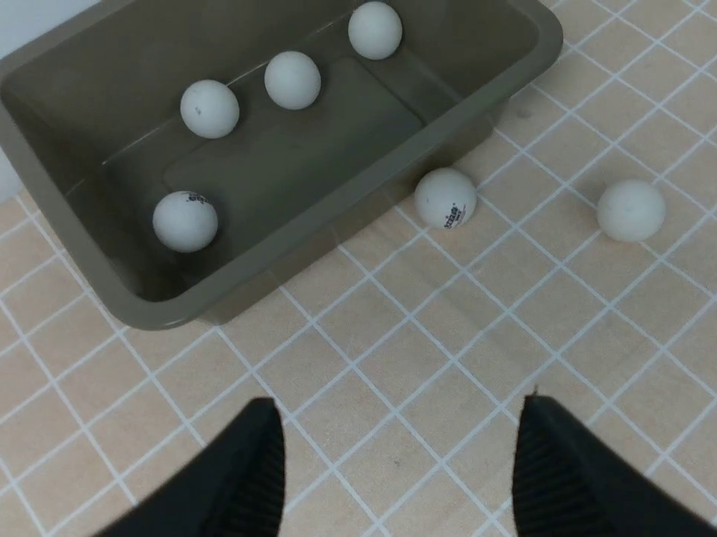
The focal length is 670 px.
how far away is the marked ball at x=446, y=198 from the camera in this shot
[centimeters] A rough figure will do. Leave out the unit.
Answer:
42
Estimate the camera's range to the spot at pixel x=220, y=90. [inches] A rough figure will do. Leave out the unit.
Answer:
19
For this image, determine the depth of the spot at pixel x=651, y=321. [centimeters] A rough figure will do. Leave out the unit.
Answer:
41
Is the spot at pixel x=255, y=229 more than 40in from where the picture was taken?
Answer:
No
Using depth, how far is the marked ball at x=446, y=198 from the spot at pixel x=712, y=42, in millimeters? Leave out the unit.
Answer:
260
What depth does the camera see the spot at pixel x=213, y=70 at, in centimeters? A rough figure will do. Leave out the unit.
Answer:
51
